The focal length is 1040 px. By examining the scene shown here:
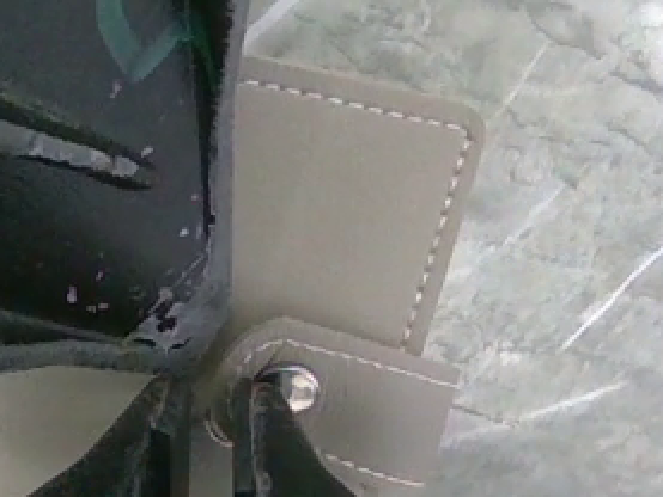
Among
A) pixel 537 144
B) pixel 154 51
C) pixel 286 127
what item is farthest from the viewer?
pixel 537 144

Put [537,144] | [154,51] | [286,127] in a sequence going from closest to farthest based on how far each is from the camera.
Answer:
[154,51] → [286,127] → [537,144]

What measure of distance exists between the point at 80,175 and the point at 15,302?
14 mm

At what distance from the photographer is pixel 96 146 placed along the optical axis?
99 mm

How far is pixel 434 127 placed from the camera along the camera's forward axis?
148 mm

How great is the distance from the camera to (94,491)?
0.331ft

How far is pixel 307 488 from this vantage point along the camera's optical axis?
102mm

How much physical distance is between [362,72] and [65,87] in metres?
0.074

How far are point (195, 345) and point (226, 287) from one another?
1.0 cm

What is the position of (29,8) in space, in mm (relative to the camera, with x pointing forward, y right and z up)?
(84, -25, 20)

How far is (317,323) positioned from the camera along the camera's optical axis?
0.152 meters

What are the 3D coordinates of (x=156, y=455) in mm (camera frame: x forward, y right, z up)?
(124, -21, -25)

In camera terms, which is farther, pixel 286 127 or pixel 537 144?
pixel 537 144

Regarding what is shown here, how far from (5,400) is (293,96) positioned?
0.205 feet

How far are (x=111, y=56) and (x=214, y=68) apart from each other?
13mm

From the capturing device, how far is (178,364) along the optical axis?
14.0 cm

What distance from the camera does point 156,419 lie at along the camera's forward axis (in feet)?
0.425

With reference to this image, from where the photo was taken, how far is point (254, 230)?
148mm

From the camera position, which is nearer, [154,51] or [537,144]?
[154,51]

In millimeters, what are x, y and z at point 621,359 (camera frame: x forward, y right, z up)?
(188, 51, -20)

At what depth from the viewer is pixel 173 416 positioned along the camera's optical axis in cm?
14.2

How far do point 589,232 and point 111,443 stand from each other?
0.310 feet
